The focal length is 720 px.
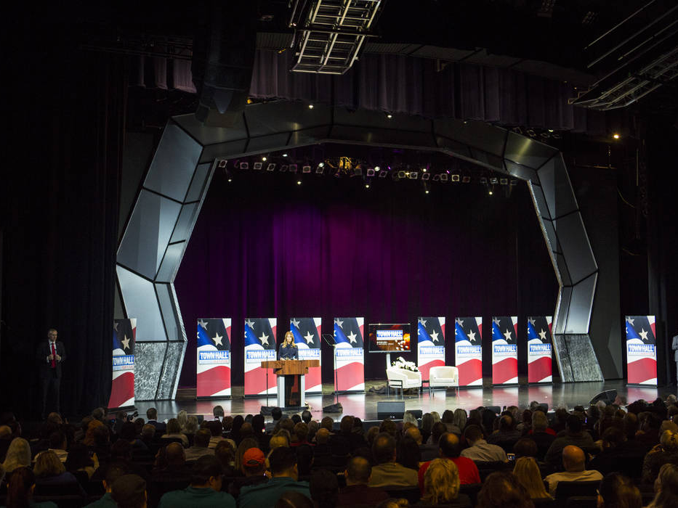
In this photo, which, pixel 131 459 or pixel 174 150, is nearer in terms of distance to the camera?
pixel 131 459

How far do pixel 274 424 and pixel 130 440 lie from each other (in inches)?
81.5

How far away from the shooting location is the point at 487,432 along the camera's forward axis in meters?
7.11

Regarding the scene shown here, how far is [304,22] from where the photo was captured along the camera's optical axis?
9779mm

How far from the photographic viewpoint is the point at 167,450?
449 centimetres

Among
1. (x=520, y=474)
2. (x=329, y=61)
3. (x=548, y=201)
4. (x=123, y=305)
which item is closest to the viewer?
(x=520, y=474)

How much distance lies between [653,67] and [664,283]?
22.7 ft

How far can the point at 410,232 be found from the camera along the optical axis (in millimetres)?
18886

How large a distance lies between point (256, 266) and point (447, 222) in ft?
17.4

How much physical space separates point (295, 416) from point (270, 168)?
29.7 feet

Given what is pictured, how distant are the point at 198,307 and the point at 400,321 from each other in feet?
17.3

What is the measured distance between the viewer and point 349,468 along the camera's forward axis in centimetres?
374

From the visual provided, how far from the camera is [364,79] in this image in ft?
43.2

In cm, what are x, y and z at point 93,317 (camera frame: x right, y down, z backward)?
(-381, 99, -1127)

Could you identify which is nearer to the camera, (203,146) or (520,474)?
(520,474)

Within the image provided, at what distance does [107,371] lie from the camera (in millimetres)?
11394

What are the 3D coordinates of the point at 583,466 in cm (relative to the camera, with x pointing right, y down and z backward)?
(146, 127, -430)

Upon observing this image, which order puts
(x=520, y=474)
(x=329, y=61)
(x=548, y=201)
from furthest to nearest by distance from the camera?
(x=548, y=201)
(x=329, y=61)
(x=520, y=474)

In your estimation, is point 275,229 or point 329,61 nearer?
point 329,61

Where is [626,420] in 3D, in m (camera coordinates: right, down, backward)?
(2.47, 1.43, -6.20)

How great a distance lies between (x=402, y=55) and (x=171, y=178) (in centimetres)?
497

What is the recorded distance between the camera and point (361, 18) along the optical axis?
9731mm

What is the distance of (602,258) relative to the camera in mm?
18206
